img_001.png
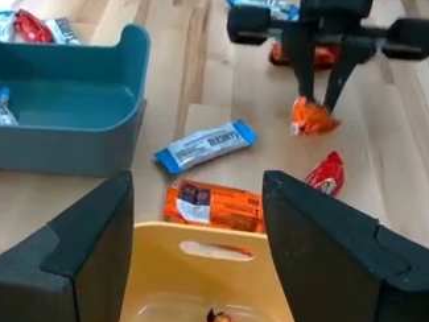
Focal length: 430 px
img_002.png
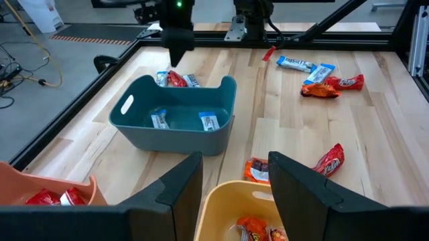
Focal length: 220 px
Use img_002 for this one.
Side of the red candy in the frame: right.
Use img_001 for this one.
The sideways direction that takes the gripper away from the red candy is left.
